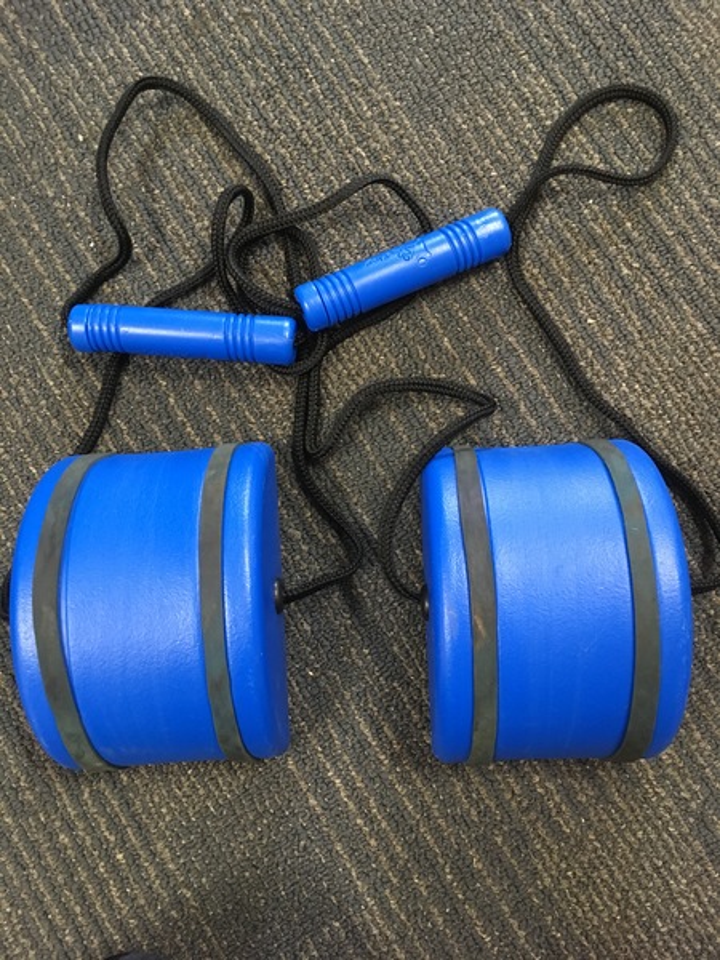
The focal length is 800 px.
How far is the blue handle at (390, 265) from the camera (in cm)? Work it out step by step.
Endpoints: (301, 313), (510, 227)
True span: about 11.8 cm
Apparent span = sqrt((510 - 301)^2 + (313 - 227)^2) = 226 px
Depth = focal length * true span / apparent span = 800 * 11.8 / 226 = 41.8 cm
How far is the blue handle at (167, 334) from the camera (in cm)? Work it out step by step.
Endpoints: (67, 327), (295, 341)
True span: about 11.9 cm
Apparent span = sqrt((295 - 67)^2 + (341 - 327)^2) = 228 px
Depth = focal length * true span / apparent span = 800 * 11.9 / 228 = 41.8 cm
